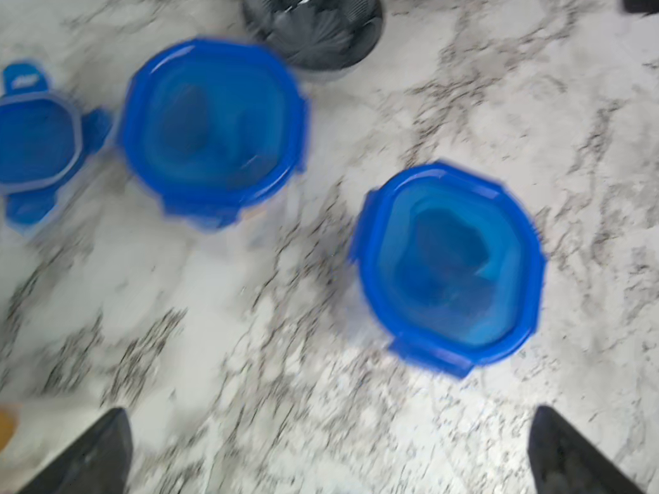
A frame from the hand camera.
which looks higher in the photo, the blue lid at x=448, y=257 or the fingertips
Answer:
the blue lid at x=448, y=257
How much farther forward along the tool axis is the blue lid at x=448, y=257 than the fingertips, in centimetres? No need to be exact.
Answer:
~9 centimetres
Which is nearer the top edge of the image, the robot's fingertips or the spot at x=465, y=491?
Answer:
the robot's fingertips
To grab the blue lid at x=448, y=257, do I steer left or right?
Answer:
right
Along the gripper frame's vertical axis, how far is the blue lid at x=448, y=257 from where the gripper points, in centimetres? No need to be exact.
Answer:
down 2 centimetres
